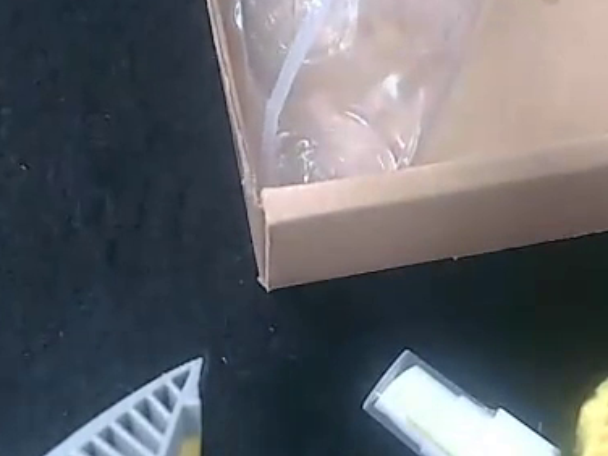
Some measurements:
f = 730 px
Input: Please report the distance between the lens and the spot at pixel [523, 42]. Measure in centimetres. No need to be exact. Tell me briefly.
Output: The distance between the lens and the spot at pixel [523, 42] is 22 centimetres.
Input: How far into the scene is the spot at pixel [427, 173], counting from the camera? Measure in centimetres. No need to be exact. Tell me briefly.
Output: From the lens, the spot at pixel [427, 173] is about 15 centimetres away.
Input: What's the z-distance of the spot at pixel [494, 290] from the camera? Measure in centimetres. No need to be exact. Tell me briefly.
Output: Looking through the camera, the spot at pixel [494, 290] is about 20 centimetres away.
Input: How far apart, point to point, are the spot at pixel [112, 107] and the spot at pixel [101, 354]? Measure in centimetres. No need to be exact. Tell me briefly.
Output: The spot at pixel [112, 107] and the spot at pixel [101, 354] are 7 centimetres apart.
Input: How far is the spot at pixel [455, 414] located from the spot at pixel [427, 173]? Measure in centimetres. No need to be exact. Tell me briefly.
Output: distance from the spot at pixel [455, 414] to the spot at pixel [427, 173] is roughly 6 centimetres
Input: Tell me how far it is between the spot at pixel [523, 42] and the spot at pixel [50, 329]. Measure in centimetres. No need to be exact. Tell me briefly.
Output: The distance from the spot at pixel [523, 42] to the spot at pixel [50, 329] is 16 centimetres.
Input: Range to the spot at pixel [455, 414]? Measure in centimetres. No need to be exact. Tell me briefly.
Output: Seen from the camera, the spot at pixel [455, 414] lies at a depth of 17 centimetres.
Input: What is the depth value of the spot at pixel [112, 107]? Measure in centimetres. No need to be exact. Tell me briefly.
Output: The distance from the camera to the spot at pixel [112, 107] is 21 centimetres.
